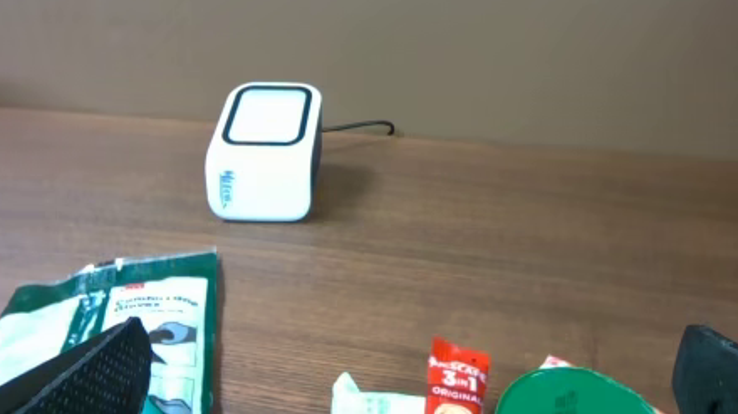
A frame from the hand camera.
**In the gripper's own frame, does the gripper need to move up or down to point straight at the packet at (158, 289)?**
For pointing at the packet at (158, 289), the required vertical shift in the tool frame is down.

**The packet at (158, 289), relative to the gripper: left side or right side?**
With the gripper as reference, the packet at (158, 289) sits to the left.

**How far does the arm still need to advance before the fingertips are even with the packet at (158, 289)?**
Along where the gripper points, the separation between its tips and the packet at (158, 289) is 0.215 m.

